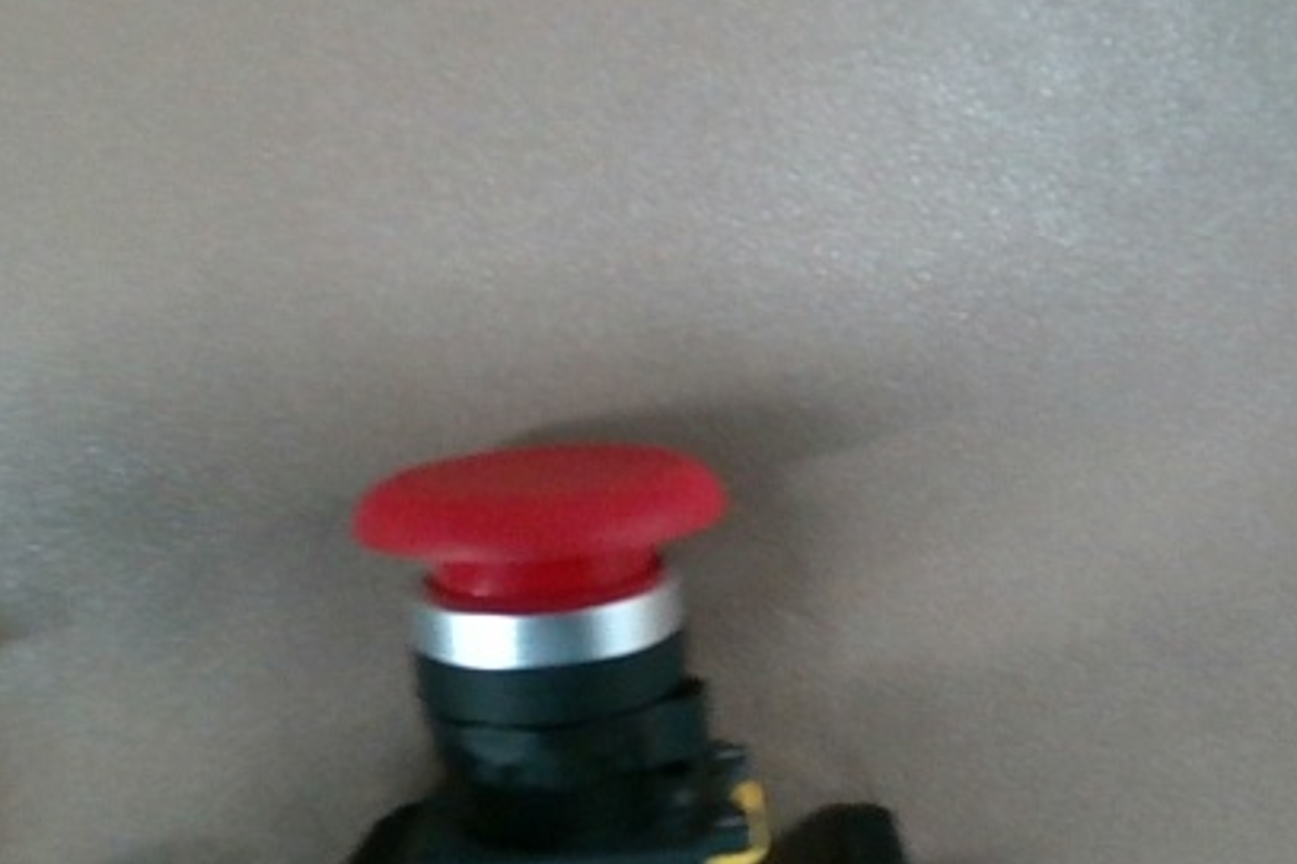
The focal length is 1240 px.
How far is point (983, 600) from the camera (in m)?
0.153
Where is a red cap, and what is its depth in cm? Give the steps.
Position in the image: (527, 527)
Edge pixels: (366, 547), (721, 511)
Span in the image = sqrt((721 - 366)^2 + (547 - 511)^2) = 357 px
Actual span ≈ 3.9 cm
Depth = focal length * actual span / span in the image = 1240 * 3.9 / 357 = 13.5 cm
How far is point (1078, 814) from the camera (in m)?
0.156
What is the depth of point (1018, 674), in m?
0.154
